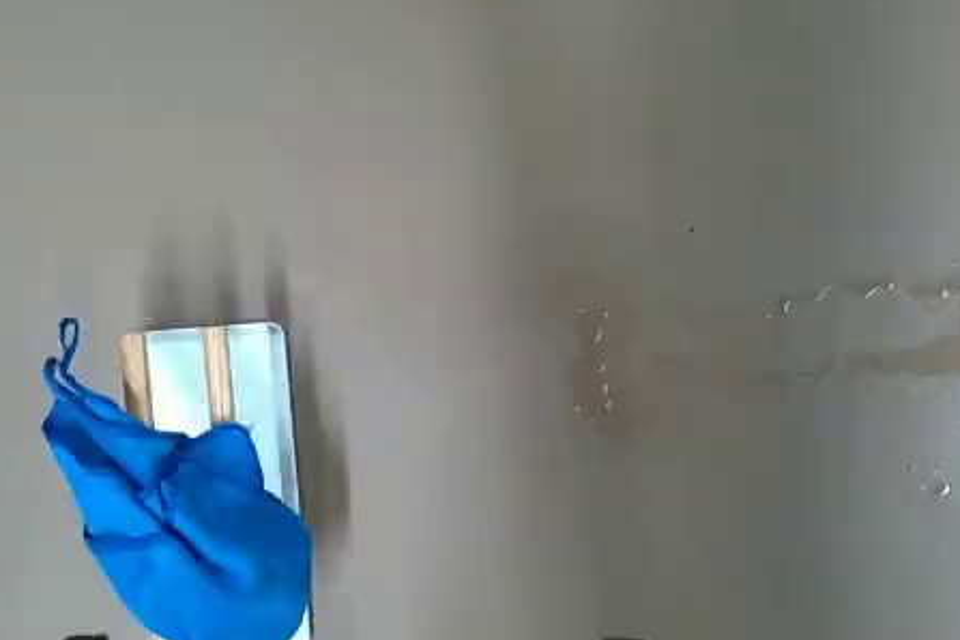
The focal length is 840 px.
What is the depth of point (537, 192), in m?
0.583
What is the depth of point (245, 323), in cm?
58.8
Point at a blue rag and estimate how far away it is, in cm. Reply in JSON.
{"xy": [202, 550], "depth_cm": 44.3}
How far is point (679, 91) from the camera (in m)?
0.578
